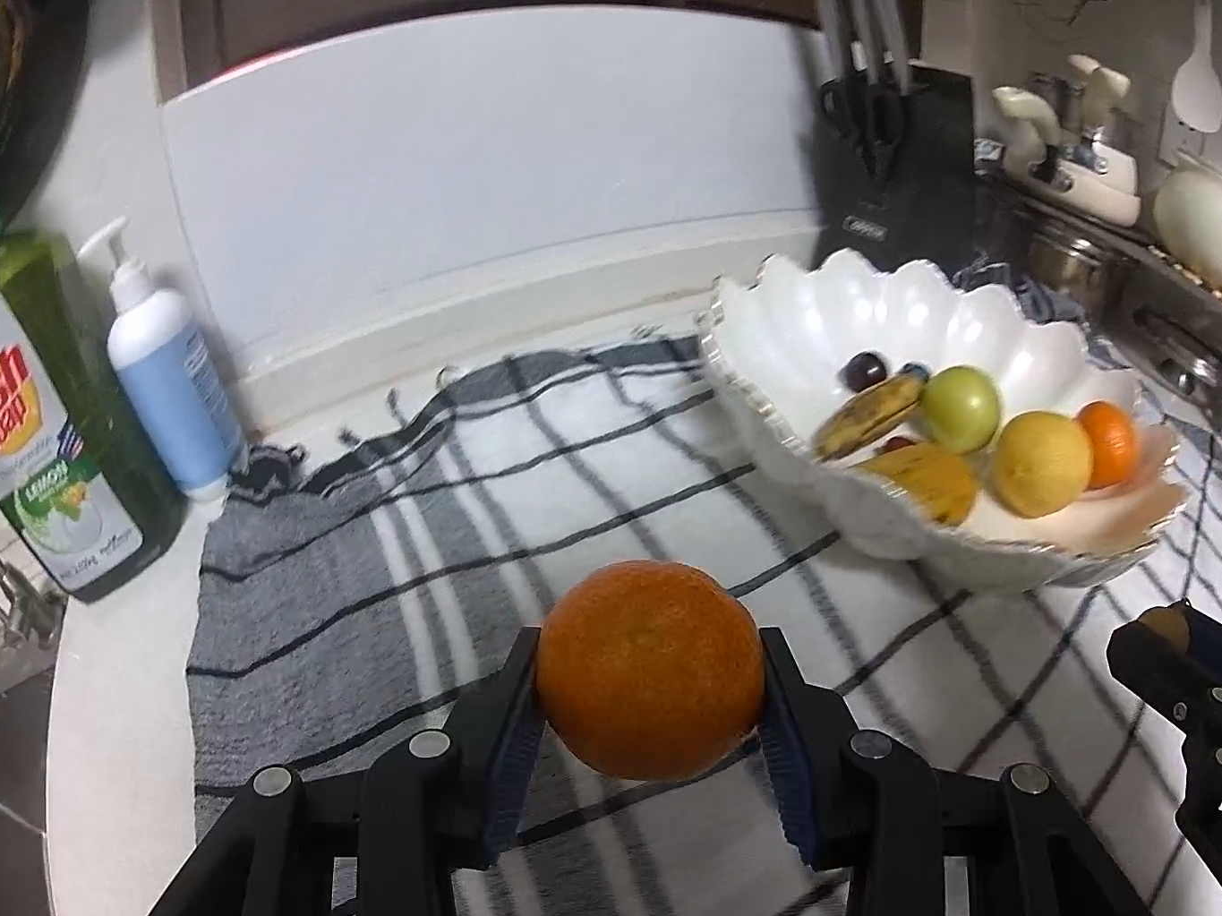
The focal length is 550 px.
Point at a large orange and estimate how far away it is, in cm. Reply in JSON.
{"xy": [647, 662], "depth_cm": 9.0}
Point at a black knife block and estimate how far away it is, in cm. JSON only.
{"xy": [921, 213], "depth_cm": 37.7}
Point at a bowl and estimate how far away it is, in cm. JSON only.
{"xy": [777, 338], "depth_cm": 32.8}
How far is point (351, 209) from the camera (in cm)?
28.4
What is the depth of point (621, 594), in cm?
9.9
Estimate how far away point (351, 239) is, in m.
0.297
